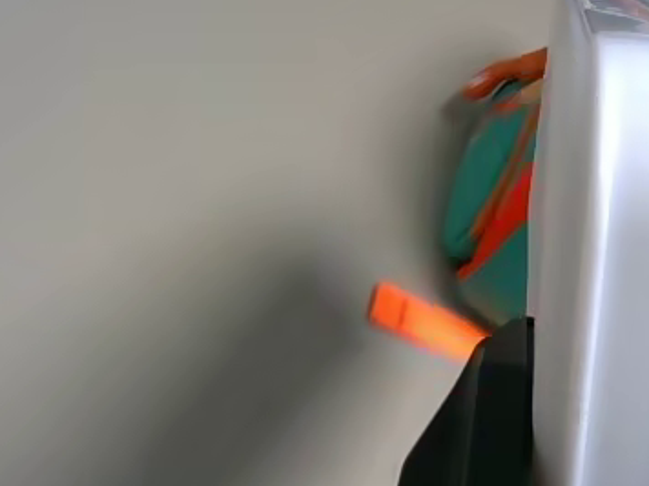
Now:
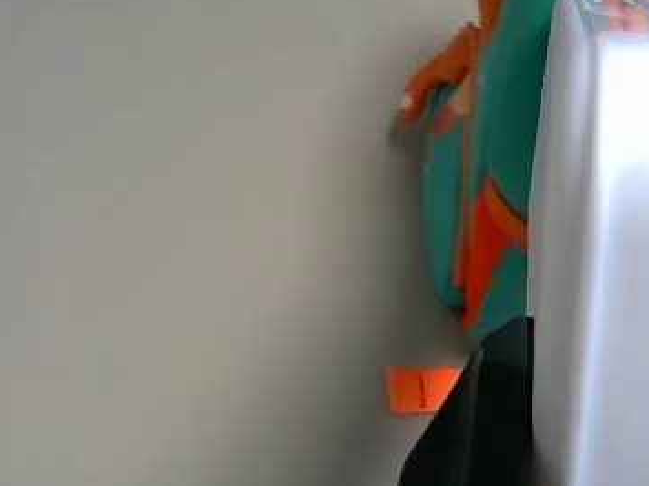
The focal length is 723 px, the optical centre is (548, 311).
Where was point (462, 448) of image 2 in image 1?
on the gripper
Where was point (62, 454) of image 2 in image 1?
[65, 224]
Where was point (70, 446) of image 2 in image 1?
[74, 221]
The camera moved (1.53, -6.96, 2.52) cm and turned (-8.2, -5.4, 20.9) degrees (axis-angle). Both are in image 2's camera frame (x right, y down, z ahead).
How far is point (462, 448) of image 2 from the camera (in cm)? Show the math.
In image 1: it moves with the camera, so can't triangulate
Depth by eye ≈ 9.0 cm
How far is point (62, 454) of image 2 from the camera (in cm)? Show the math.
In image 1: (65, 224)
Lens distortion: small
Without the rotation = (65, 224) rotated by (8.2, 5.4, -20.9) degrees = (135, 287)
Disparity in y = 287 - 454 = -167 px
Pixels from centre = 287 - 311 = -24 px
Depth = (focal length · move down - pixels from centre · move ahead) / disparity = (723 · (-6.96) - (-24) · 2.52) / (-167) = (-5032.08 - (-60.48)) / (-167) = -4971.6 / (-167) = 29.8 cm
